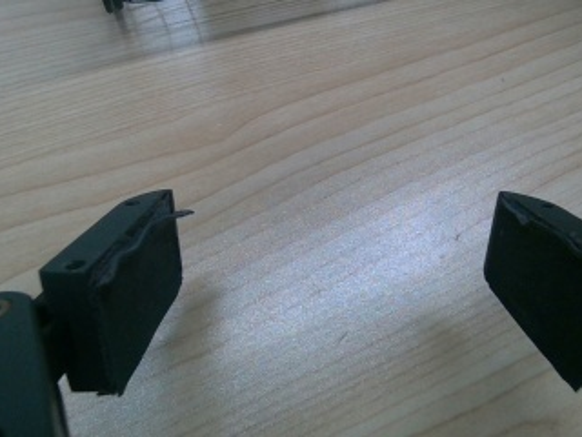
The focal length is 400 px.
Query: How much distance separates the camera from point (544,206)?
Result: About 0.086 m
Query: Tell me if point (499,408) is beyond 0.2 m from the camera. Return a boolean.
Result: False
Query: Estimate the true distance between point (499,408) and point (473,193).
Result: About 0.069 m
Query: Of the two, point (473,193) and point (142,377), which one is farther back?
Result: Point (473,193)
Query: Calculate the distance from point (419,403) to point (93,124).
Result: About 0.143 m
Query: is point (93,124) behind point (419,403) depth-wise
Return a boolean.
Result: True
